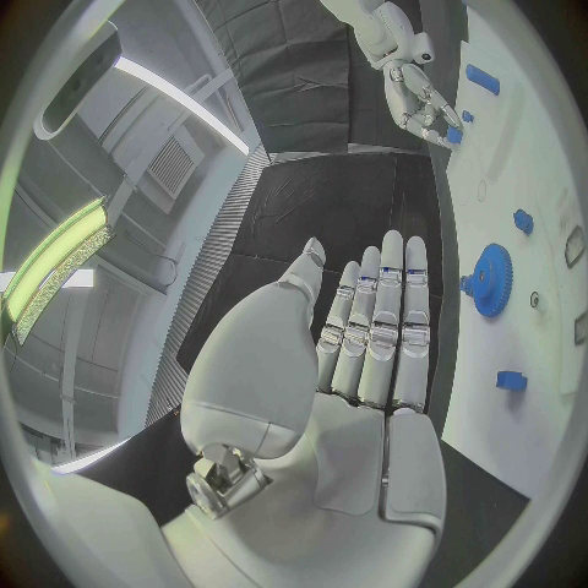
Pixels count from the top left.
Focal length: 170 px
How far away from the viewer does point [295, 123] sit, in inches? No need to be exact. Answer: About 38 in.
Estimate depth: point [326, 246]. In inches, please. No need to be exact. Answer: Around 33 in.
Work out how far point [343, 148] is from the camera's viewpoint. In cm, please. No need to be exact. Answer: That's 101 cm.
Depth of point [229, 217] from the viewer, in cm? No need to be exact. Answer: It's about 136 cm away.
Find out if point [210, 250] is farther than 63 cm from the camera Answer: yes
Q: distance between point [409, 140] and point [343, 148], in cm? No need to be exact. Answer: I'd say 48 cm.
